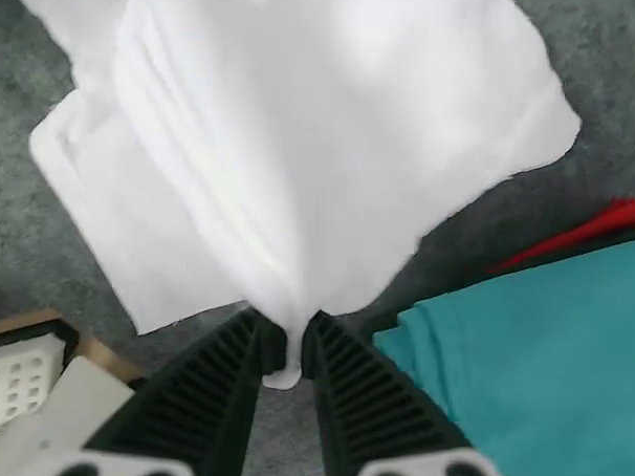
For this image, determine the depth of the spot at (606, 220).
Roughly 24.2 centimeters
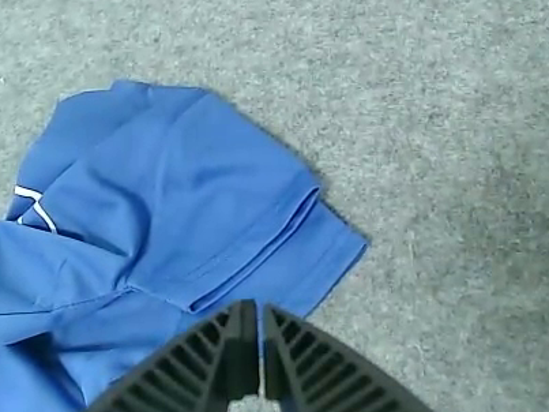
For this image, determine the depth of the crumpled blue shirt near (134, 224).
Roughly 35.5 centimeters
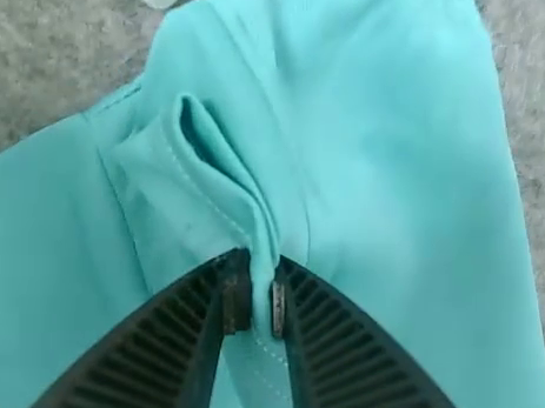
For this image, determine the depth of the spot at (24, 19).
Roughly 17.2 centimeters
